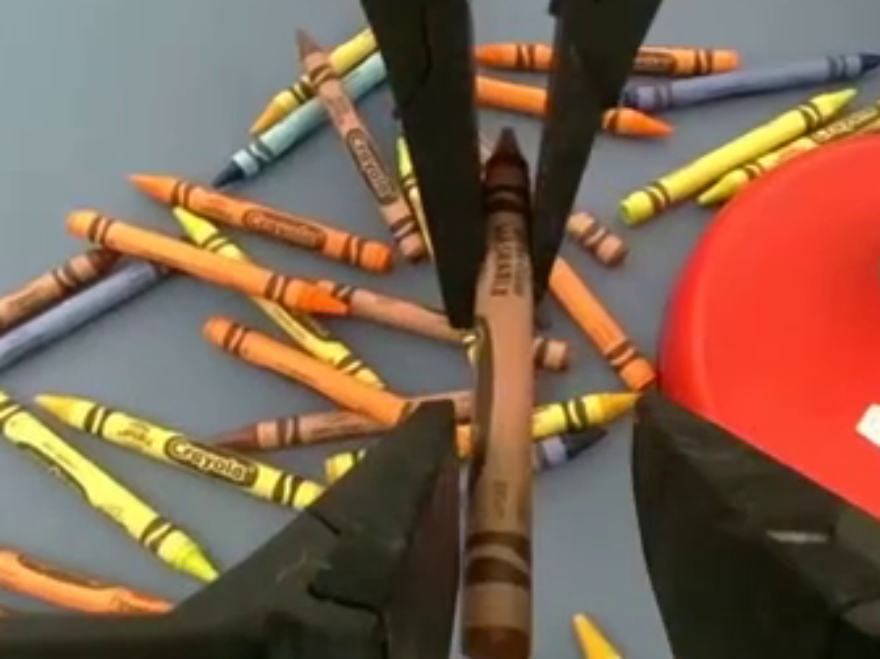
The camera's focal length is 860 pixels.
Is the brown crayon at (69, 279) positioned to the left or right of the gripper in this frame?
Left, I think.
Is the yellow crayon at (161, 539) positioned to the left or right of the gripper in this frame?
Left, I think.
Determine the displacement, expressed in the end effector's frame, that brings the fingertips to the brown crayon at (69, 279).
It's 0.134 m left, 0.029 m down and 0.155 m forward.
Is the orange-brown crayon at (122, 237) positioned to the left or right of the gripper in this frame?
Left, I think.
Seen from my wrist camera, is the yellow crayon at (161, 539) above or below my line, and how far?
A correction of 0.085 m down.
